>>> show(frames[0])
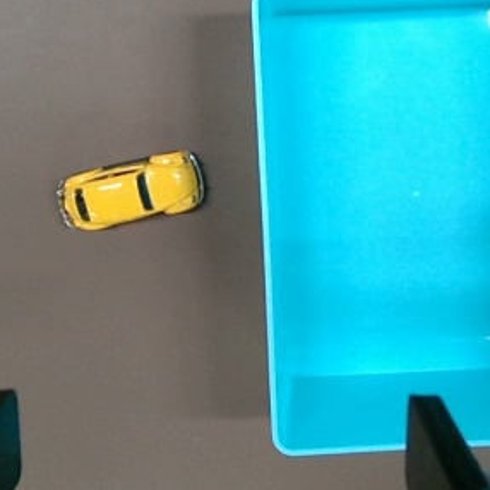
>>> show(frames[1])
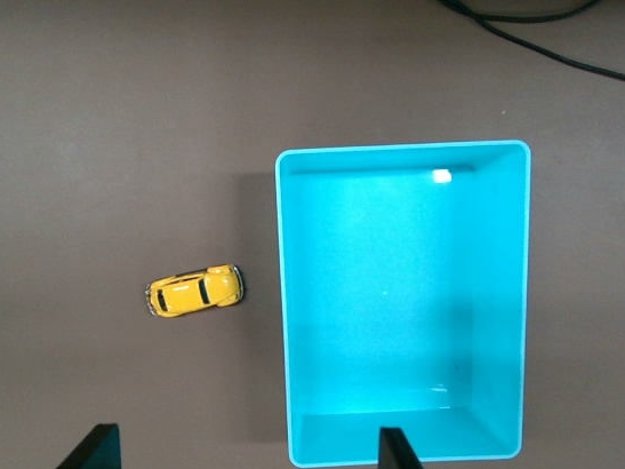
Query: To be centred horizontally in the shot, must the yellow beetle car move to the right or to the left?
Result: Right
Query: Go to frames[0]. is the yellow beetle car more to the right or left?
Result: Left
